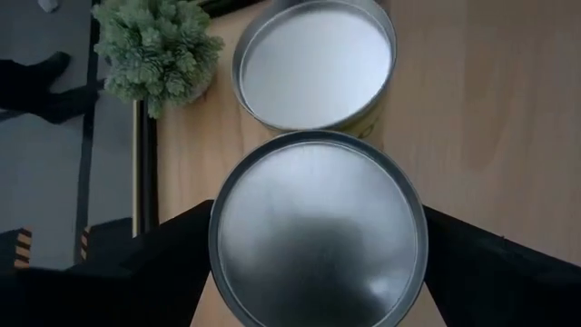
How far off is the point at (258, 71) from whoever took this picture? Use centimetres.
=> 13.0 centimetres.
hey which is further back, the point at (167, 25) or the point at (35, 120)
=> The point at (35, 120).
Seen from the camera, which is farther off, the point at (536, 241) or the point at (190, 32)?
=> The point at (190, 32).
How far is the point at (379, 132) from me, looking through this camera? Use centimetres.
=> 20.2 centimetres.
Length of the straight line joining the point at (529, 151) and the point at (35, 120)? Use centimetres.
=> 270.0 centimetres.
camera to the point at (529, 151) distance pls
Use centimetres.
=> 17.5 centimetres.
